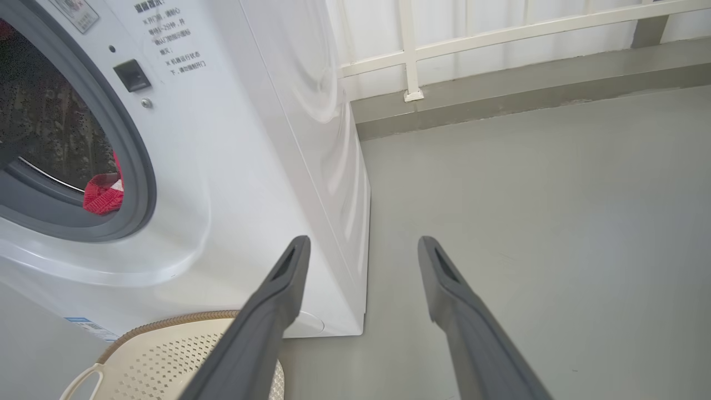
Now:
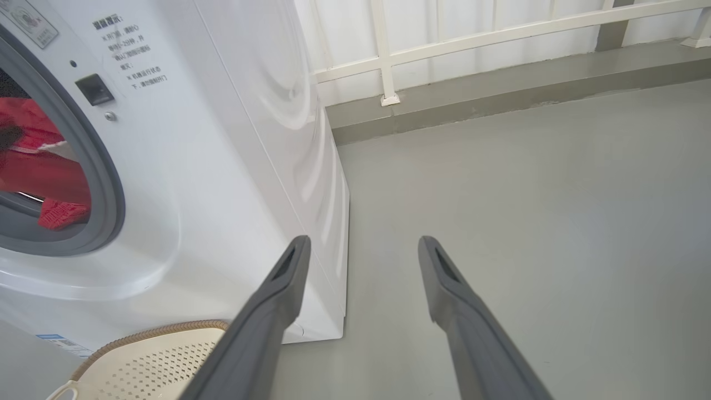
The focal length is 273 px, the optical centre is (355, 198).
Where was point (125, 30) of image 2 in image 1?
[167, 13]
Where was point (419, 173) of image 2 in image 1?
[442, 170]
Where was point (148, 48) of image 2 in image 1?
[188, 32]
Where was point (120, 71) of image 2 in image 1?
[159, 56]
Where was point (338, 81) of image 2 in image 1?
[360, 76]
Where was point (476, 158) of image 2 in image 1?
[503, 157]
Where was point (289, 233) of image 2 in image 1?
[315, 226]
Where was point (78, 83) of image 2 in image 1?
[115, 69]
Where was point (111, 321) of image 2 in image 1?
[137, 307]
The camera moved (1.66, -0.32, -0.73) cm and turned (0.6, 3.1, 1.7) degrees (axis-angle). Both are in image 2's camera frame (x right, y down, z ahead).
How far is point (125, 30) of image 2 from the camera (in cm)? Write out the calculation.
Match in image 1: (167, 13)
Lens distortion: too large to triangulate
Estimated depth ≈ 17.0 cm
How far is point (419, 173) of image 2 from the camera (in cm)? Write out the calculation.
Match in image 1: (442, 170)
Lens distortion: small
Without the rotation = (442, 170) rotated by (-0.6, -3.1, -1.7) degrees = (425, 171)
Shift in x = 425 - 419 = 6 px, too small to triangulate
Estimated depth ≈ 77.1 cm
